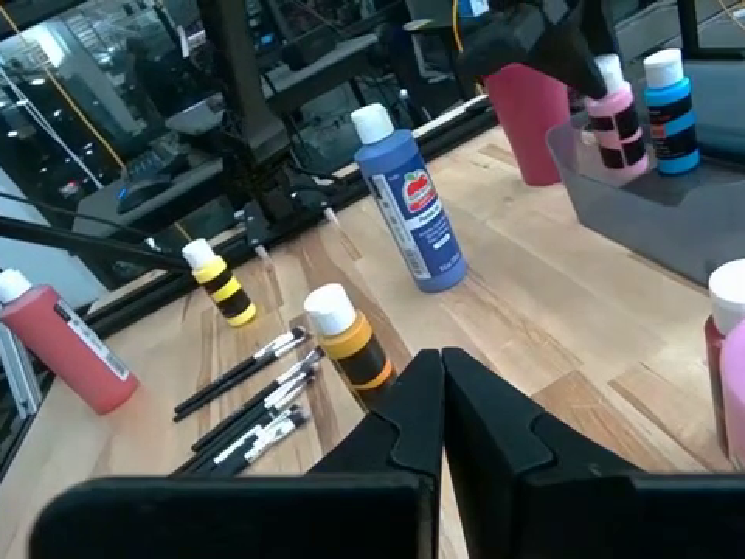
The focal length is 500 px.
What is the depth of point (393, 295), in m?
0.48
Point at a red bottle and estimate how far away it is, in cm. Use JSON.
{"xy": [39, 317], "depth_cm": 45.9}
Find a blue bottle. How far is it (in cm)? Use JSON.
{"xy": [387, 156], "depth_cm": 38.4}
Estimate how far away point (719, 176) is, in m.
0.42
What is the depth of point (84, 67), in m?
3.26
